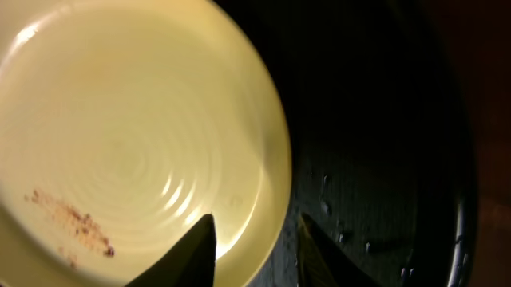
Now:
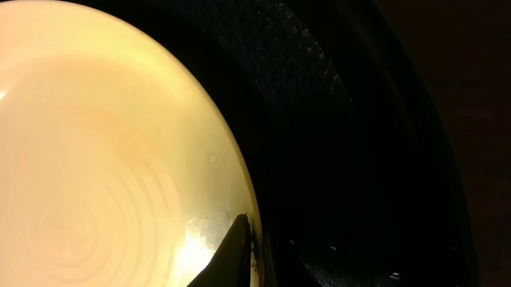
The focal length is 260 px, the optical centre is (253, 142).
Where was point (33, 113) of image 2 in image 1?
[128, 98]
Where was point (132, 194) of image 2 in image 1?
[217, 177]
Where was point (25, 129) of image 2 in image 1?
[119, 111]
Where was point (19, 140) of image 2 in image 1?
[113, 120]
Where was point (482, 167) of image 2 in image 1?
[484, 189]
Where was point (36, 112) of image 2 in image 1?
[131, 97]
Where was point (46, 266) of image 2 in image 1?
[132, 225]
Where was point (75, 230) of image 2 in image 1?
[161, 200]
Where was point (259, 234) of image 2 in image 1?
on the gripper
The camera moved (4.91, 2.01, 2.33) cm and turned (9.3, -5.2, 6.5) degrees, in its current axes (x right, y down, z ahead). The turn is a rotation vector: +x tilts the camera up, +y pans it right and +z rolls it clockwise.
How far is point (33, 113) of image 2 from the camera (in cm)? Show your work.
In image 1: (128, 98)
Lens distortion: small
With the camera's turn undone = (128, 98) rotated by (-9.3, 5.2, -6.5) degrees = (155, 154)
Shift in x = 155 − 33 = 122 px
Pixels from centre = 155 − 253 = -98 px
Depth = (focal length × move right − pixels from centre × move ahead) / shift = (260 × 4.91 − (-98) × 2.33) / 122 = (1276.6 − (-228.34)) / 122 = 1504.94 / 122 = 12.3 cm
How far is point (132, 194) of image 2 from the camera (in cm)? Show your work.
In image 1: (217, 177)
Lens distortion: small
With the camera's turn undone = (217, 177) rotated by (-9.3, 5.2, -6.5) degrees = (247, 223)
Shift in x = 247 − 132 = 115 px
Pixels from centre = 247 − 253 = -6 px
Depth = (focal length × move right − pixels from centre × move ahead) / shift = (260 × 4.91 − (-6) × 2.33) / 115 = (1276.6 − (-13.98)) / 115 = 1290.58 / 115 = 11.2 cm
